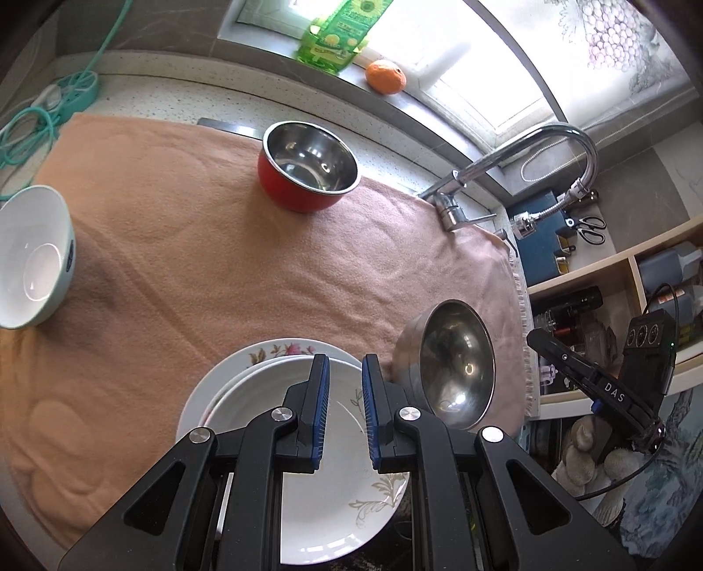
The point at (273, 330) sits 238 mm from the camera.
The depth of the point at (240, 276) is 231 mm.
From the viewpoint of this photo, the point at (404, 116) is 426 mm away.
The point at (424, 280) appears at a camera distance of 368 mm.
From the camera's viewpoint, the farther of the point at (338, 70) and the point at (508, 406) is the point at (508, 406).
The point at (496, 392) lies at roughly 407 mm from the camera.
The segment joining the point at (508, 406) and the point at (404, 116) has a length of 592 mm.
